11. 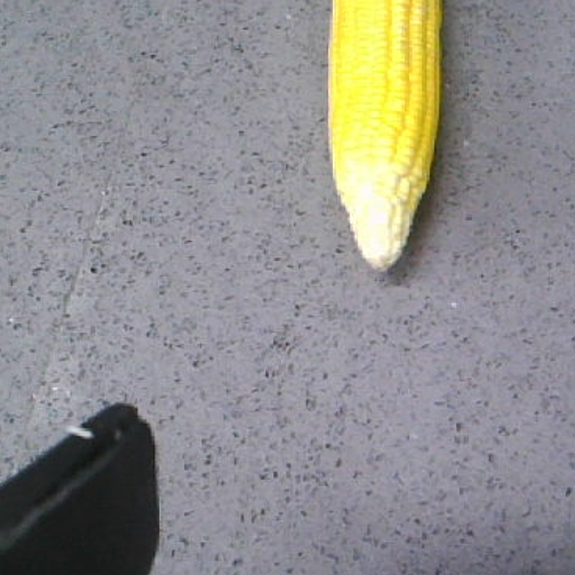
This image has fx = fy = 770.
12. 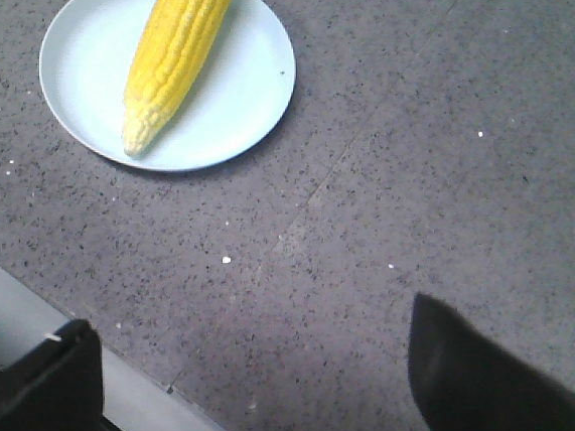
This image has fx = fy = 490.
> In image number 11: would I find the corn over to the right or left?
Right
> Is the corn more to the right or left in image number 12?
Left
